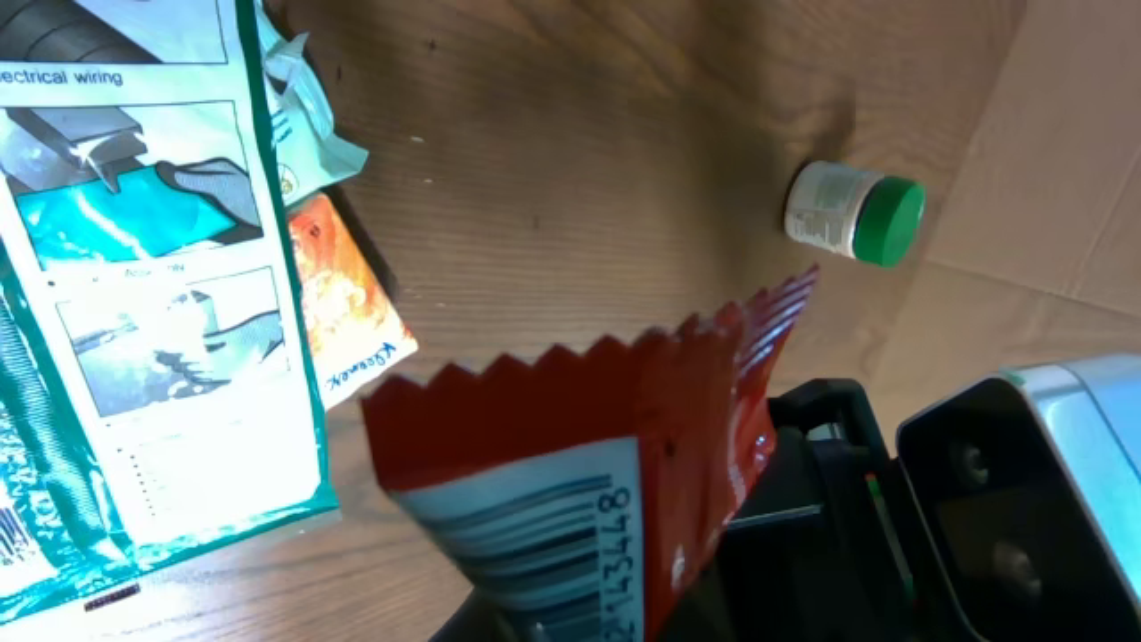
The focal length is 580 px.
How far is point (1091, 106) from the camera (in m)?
0.695
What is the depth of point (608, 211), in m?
0.326
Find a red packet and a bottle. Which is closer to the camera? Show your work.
Red packet: pixel (573, 464), depth ≈ 5.7 cm
Bottle: pixel (853, 207), depth ≈ 42.7 cm
Compare the depths: 5.7 < 42.7
Closer to the camera: red packet
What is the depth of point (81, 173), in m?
0.135
